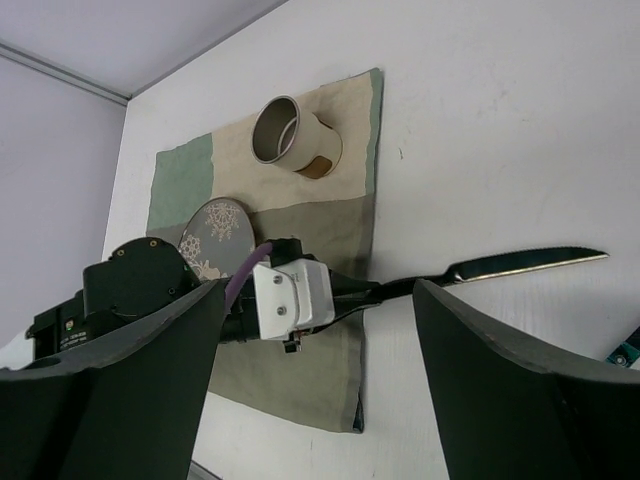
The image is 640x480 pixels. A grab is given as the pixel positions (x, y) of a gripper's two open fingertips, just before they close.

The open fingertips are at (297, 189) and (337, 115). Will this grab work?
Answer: No

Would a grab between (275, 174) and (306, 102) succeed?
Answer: Yes

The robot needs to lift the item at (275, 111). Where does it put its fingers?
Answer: [[274, 174], [309, 103]]

